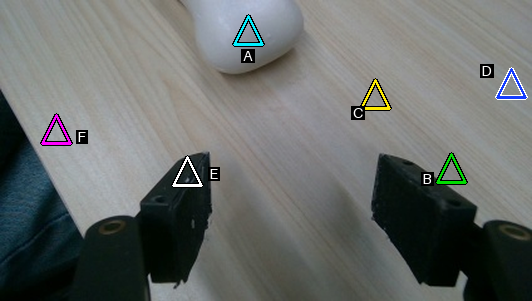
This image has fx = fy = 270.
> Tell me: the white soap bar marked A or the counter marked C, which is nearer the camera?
the white soap bar
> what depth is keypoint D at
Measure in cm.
around 14.4 cm
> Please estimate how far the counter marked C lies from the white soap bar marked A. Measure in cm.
around 7.3 cm
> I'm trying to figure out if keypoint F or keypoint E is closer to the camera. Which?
keypoint E
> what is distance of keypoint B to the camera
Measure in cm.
around 13.0 cm
